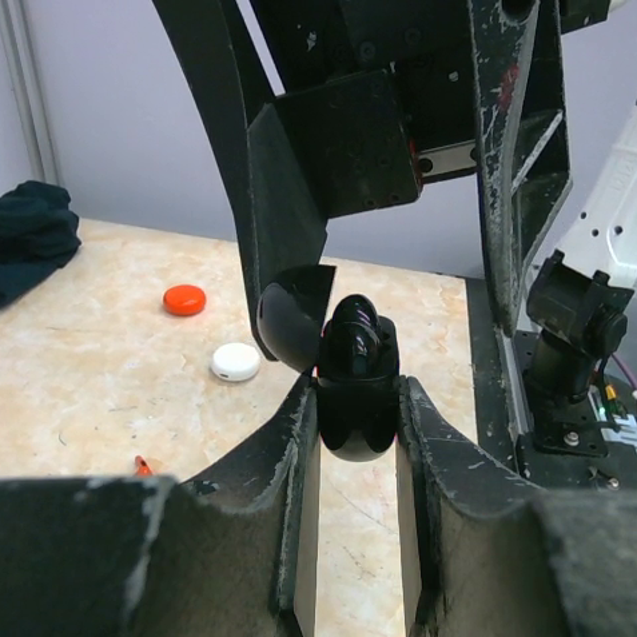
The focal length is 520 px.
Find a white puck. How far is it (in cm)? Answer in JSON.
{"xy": [235, 361], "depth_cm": 52.6}
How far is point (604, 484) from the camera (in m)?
0.46
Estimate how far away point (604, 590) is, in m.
0.03
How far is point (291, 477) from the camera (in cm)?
8.2
